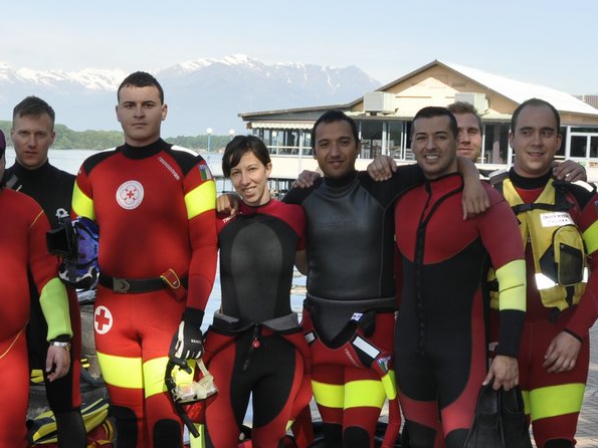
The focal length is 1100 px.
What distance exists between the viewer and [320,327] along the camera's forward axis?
5.46 meters

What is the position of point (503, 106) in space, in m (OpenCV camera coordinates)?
(11.14, -6.42, 64.57)

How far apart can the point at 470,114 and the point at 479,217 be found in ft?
4.58

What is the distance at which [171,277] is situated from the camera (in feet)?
17.2

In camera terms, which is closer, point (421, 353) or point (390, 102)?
point (421, 353)

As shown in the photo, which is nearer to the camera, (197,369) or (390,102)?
(197,369)

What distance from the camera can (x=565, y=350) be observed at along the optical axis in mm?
5224

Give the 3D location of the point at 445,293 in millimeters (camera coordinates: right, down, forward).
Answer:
(655, 324, 5158)

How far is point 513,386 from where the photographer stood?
16.8ft

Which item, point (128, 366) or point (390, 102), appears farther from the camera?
point (390, 102)

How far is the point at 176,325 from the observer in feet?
17.4

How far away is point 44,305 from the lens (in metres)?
5.18

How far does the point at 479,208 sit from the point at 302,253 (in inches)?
37.4

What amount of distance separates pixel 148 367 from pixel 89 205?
2.77ft

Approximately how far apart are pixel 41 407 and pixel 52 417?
38 cm

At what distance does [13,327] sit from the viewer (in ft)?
16.5

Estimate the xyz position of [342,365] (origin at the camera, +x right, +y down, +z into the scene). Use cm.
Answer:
(21, 71, 553)

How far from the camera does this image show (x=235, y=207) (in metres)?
5.62

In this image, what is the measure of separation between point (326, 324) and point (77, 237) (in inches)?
50.5

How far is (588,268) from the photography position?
214 inches

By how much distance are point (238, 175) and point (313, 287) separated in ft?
2.21
